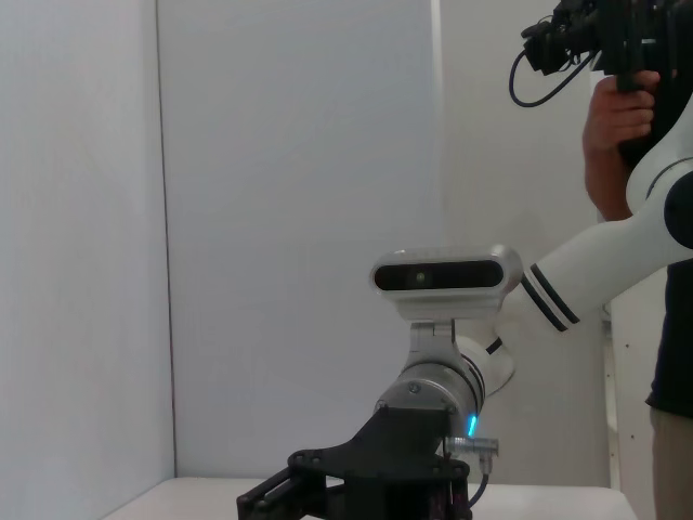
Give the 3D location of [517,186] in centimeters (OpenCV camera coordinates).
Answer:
(39.0, -16.7, 145.3)

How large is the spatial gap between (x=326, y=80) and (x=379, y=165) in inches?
5.01

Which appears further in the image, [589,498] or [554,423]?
[554,423]

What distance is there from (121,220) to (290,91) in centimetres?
26.4

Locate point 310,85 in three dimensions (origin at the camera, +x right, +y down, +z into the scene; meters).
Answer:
(-0.037, -0.225, 0.836)

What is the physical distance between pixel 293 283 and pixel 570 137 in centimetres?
86.5

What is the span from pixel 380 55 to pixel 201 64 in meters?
0.235

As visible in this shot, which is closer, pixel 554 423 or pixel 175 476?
pixel 175 476

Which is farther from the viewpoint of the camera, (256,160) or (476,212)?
(476,212)

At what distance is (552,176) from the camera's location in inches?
56.69

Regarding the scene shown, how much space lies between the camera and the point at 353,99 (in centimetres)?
82.5

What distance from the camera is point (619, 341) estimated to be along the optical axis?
1587 mm

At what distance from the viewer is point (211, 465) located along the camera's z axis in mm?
863

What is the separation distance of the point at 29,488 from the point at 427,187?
530 millimetres

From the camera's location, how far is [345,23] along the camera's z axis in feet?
2.710

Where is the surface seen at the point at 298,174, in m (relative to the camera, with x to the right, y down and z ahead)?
(-0.052, -0.112, 0.839)

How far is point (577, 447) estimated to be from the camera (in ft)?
4.830

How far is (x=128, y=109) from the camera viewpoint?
80.6cm

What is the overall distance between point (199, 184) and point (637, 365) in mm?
1189

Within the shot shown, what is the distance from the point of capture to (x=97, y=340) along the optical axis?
2.366 feet

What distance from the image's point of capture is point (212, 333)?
861 mm
